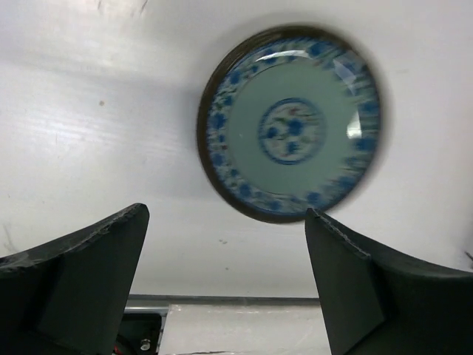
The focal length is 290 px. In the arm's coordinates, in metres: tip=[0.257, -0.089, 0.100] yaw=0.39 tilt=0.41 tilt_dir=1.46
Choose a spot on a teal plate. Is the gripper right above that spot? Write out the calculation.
Teal plate: pixel (290, 118)
Going straight down, the gripper lands at: (204, 140)
Error right in the picture ≈ 0.071 m
Error up in the picture ≈ 0.014 m
Picture right, in the arm's axes = (cos(yaw), sin(yaw)) = (cos(0.39), sin(0.39)) = (0.925, 0.380)
Picture up, in the arm's axes = (-sin(yaw), cos(yaw)) = (-0.380, 0.925)
Move = error right × picture right + error up × picture up = 0.071 × (0.925, 0.380) + 0.014 × (-0.380, 0.925) = (0.060, 0.040) m
New position = tip + move = (0.257, -0.089) + (0.060, 0.040) = (0.317, -0.049) m
Length of the move = √(0.060² + 0.040²) = 0.072 m
Lined up (within 0.02 m)? 0.072 ≥ 0.02, so no
